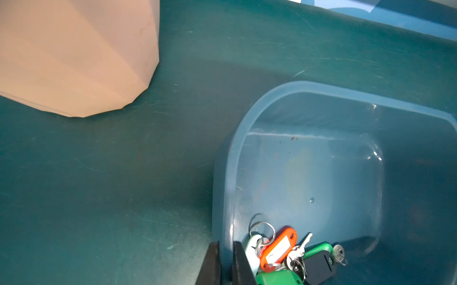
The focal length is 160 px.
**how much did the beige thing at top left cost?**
Can't tell its price from the photo.

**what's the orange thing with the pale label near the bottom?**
a key tag

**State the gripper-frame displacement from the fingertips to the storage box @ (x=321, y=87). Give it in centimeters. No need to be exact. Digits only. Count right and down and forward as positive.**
7, -7, 6

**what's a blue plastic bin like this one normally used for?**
It's normally used for holding or storing loose items.

